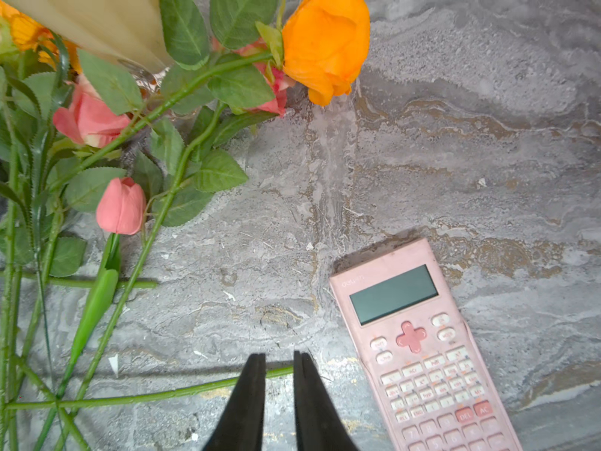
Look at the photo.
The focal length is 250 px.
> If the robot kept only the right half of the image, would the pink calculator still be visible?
yes
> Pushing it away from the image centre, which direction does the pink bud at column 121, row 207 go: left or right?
left
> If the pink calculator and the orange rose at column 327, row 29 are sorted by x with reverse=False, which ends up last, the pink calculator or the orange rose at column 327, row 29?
the pink calculator
